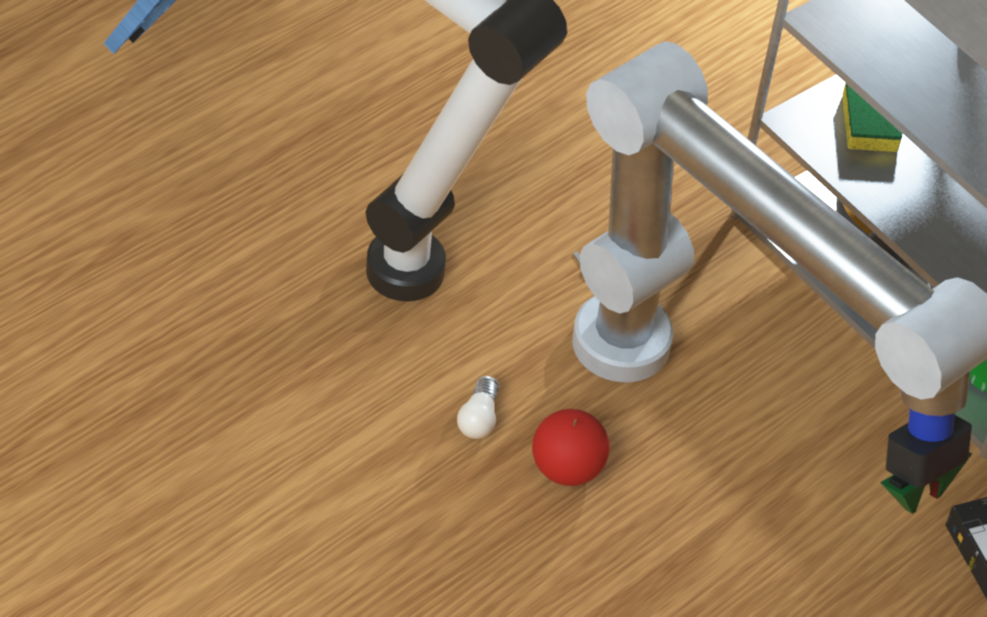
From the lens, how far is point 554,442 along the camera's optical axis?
9.056ft

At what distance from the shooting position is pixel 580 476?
2769mm

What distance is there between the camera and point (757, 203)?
257.5cm

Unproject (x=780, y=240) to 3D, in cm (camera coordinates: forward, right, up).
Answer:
(257.1, 28.7, 6.8)

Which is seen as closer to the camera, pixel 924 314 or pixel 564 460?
pixel 924 314

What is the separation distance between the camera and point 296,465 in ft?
9.187

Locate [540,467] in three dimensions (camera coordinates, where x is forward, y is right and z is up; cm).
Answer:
(278.1, 5.1, -17.2)

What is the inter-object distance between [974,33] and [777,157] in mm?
573

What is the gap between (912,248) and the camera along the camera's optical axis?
2845 mm

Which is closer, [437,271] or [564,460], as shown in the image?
[564,460]

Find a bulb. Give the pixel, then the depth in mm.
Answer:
(480, 409), 2815 mm

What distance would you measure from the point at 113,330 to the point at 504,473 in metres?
0.475

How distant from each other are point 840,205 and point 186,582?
3.077ft

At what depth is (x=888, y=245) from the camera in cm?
286.0

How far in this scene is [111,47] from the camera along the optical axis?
9.998 feet

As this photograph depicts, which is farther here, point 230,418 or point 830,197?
point 830,197

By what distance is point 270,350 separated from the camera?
2.900m

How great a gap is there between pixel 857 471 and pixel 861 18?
0.501m
